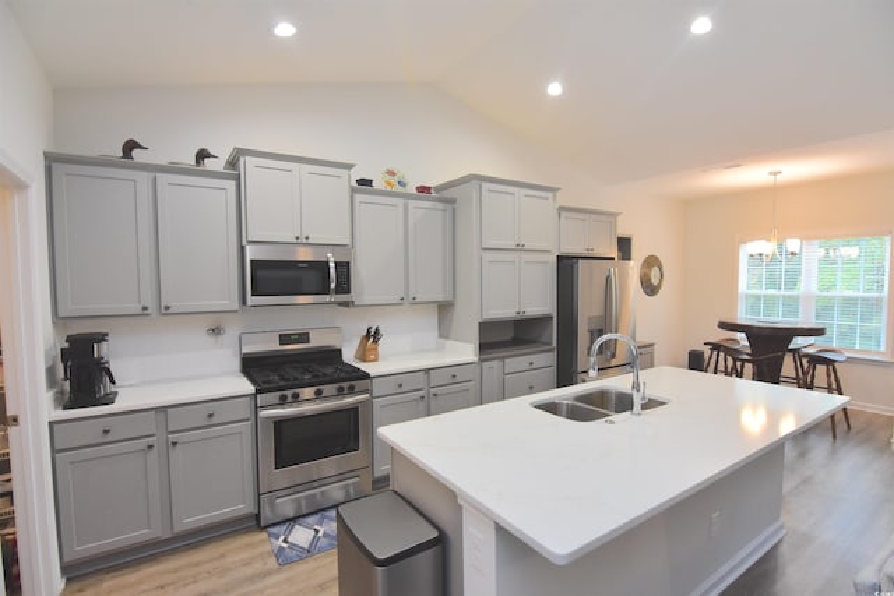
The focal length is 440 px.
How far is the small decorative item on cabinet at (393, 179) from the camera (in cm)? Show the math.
Opposite edges: (381, 179), (407, 179)
Real span ≈ 22.1 cm
Span in pixels = 407 - 381 = 26 px
Depth = focal length · real span / span in pixels = 440 · 22.1 / 26 = 374.0 cm
